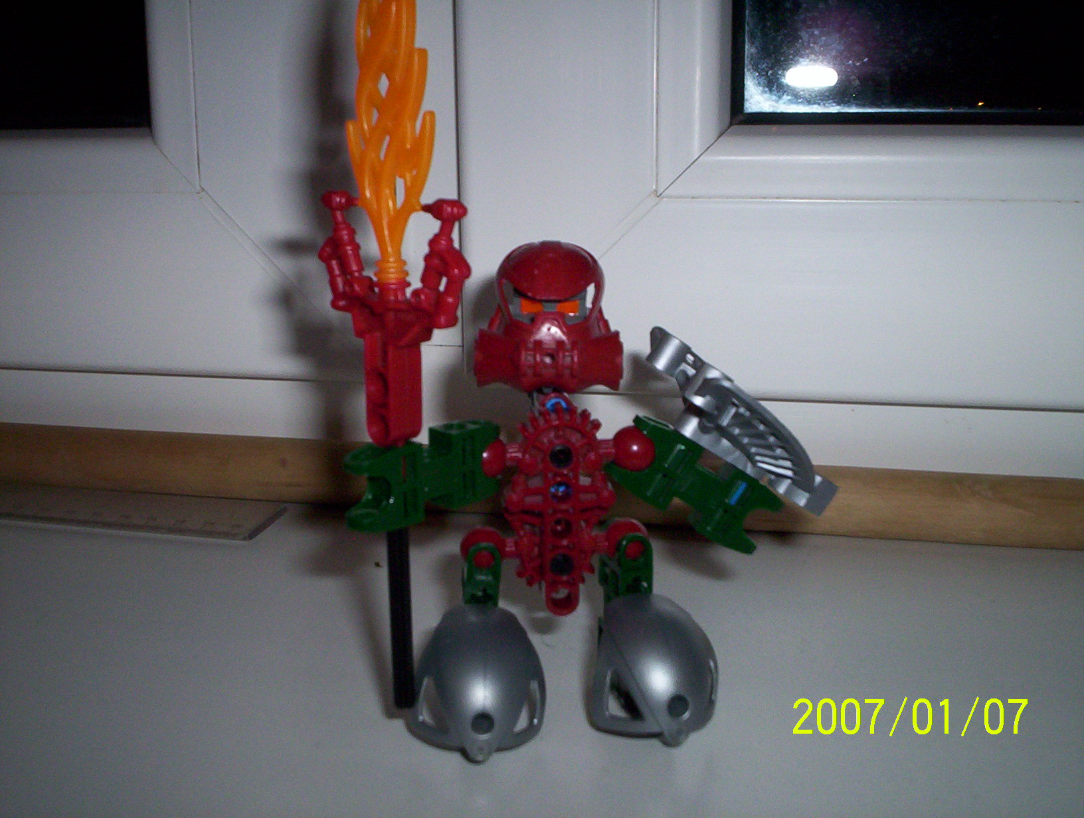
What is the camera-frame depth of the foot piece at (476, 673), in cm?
25.2
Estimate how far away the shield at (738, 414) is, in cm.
25.9
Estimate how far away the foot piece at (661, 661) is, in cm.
25.6
